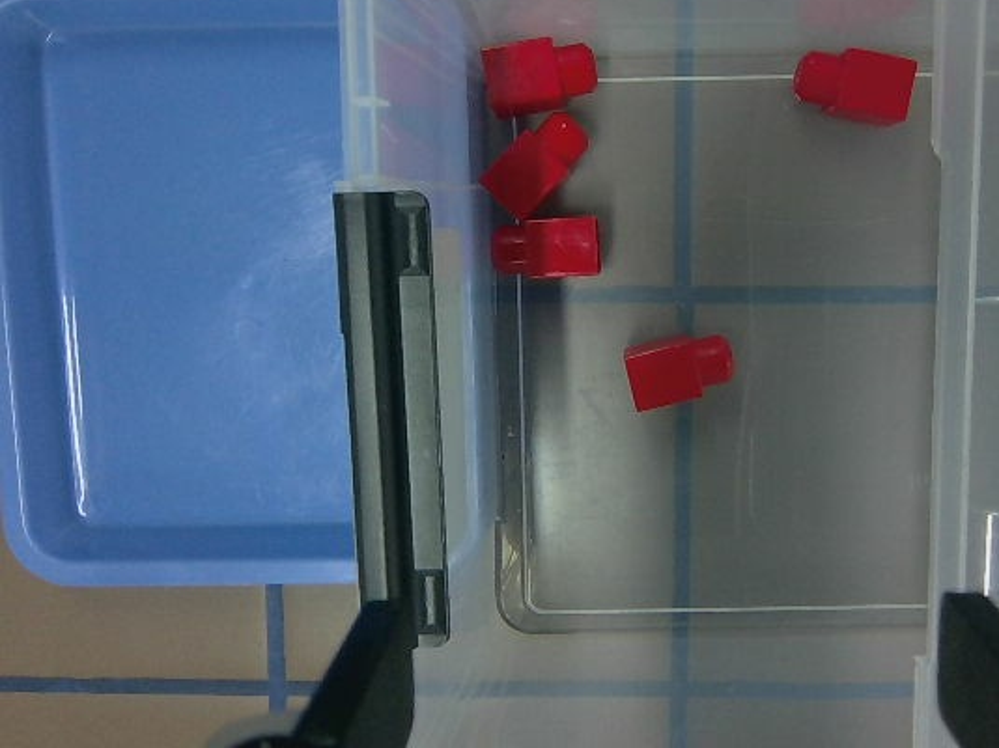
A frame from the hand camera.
fingertips to the red blocks along approach axis ... 0.294 m
the red blocks lateral displacement ... 0.024 m right
